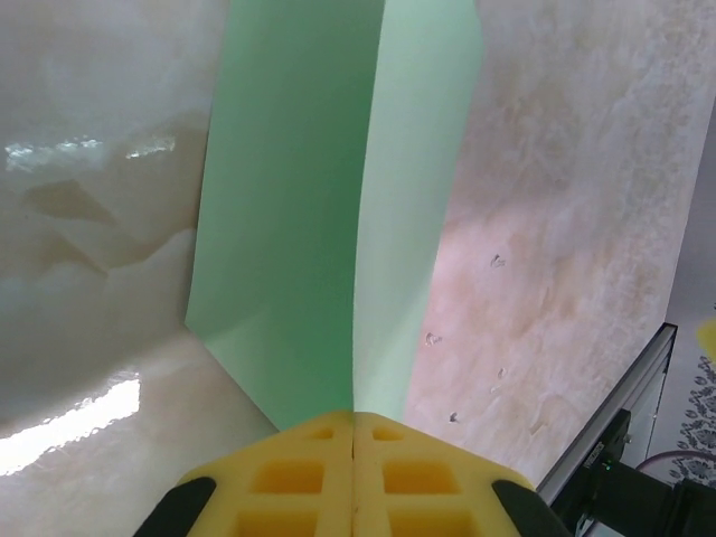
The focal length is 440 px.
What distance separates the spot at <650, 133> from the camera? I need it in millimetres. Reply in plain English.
It's about 333 millimetres away.
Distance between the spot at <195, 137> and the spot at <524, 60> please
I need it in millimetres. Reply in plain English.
About 152 millimetres, straight-line.
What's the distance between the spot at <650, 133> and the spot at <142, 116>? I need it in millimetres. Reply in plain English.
Around 372 millimetres, point to point.
